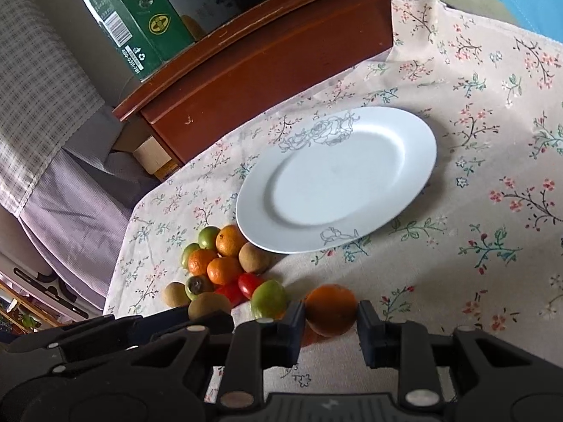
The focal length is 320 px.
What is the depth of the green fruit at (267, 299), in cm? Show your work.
Real span ≈ 2.8 cm
Edge pixels: (251, 299), (288, 299)
Span in the image = 288 − 251 = 37 px
Distance from the camera = focal length × real span / span in the image = 320 × 2.8 / 37 = 24.2 cm
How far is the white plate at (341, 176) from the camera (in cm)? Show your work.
Real span ≈ 20.2 cm
Edge pixels: (241, 231), (430, 129)
Span in the image = √((430 − 241)² + (231 − 129)²) = 215 px
Distance from the camera = focal length × real span / span in the image = 320 × 20.2 / 215 = 30.1 cm
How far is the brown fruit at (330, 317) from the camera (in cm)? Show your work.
Real span ≈ 2.4 cm
Edge pixels: (330, 284), (330, 336)
Span in the image = 336 − 284 = 52 px
Distance from the camera = focal length × real span / span in the image = 320 × 2.4 / 52 = 14.8 cm
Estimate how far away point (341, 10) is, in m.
0.363
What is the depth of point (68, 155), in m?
0.484
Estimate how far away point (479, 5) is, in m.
0.223
